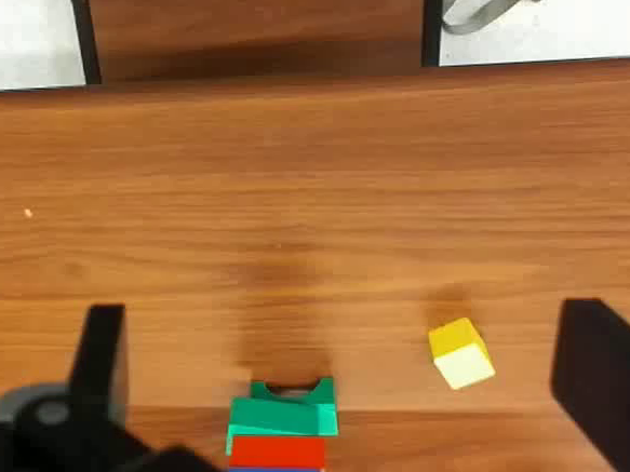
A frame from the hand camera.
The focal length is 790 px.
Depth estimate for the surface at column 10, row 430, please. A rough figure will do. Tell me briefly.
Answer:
Looks like 11 cm.
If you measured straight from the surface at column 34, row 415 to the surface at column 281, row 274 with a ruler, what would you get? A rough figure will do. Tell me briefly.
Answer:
Roughly 42 cm.
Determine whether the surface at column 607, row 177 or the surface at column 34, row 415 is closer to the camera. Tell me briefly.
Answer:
Closer: the surface at column 34, row 415
